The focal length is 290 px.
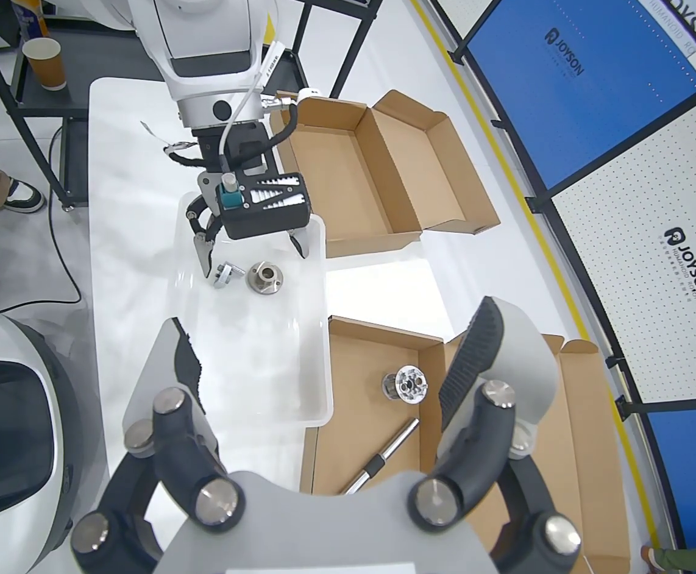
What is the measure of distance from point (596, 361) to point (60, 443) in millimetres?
958

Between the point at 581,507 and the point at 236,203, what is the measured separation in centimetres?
61.1

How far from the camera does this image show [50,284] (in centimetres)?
83.0

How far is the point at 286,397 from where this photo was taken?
42.4 centimetres

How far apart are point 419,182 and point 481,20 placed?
2401 mm

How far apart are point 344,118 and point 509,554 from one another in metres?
0.747

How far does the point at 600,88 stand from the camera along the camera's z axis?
1.625 metres

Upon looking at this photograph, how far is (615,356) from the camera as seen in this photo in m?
1.732

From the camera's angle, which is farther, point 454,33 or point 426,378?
point 454,33

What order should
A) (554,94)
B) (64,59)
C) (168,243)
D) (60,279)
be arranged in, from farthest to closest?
(554,94) → (60,279) → (64,59) → (168,243)

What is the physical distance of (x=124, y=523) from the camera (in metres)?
0.063

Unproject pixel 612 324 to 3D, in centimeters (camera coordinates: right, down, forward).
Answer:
(156.6, 23.0, 172.4)

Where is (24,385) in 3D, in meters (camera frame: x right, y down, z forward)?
(-0.613, 0.187, 0.501)

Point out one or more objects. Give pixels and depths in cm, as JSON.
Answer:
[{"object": "hub", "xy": [408, 387], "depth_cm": 45.0}, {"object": "bracket", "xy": [224, 273], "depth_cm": 43.2}, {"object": "tray", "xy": [275, 381], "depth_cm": 42.5}]

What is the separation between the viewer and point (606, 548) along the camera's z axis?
38.9cm

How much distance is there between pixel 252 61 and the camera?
23.4cm

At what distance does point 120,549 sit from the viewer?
0.058 meters

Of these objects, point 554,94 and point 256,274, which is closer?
point 256,274
